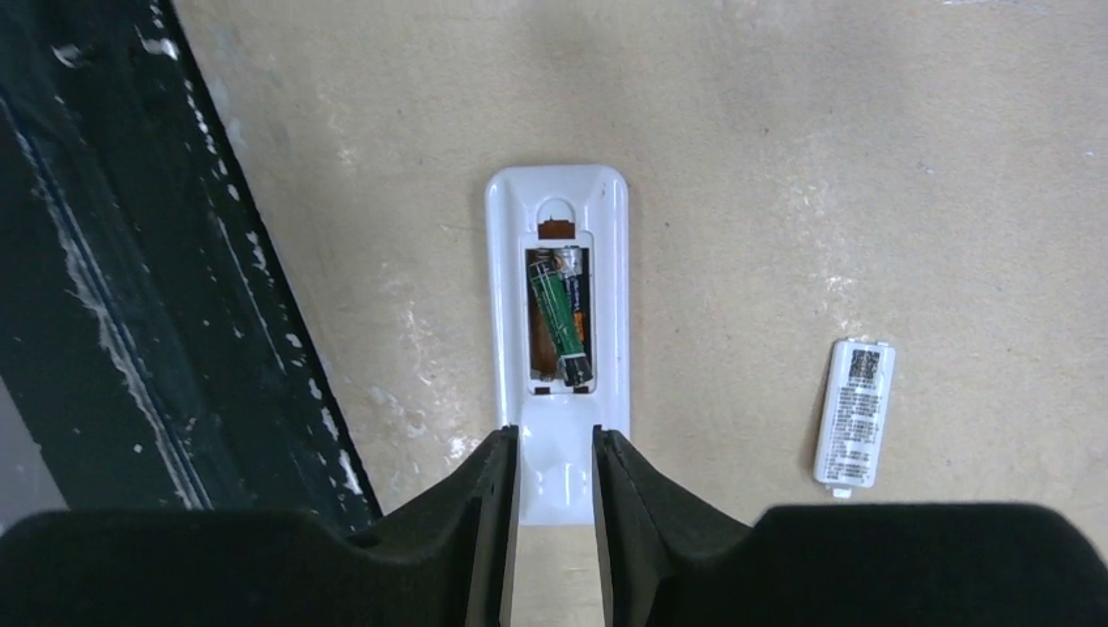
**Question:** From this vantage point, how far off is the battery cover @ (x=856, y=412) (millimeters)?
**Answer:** The camera is 218 mm from the battery cover @ (x=856, y=412).

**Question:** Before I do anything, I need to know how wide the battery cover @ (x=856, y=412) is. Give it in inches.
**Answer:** About 1.0 in.

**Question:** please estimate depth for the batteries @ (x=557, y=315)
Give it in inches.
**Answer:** I'd say 7.6 in.

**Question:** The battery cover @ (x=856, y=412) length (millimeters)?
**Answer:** About 58 mm.

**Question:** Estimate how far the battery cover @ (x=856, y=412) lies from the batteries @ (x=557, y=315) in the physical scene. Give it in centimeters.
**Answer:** 12.3 cm or so.

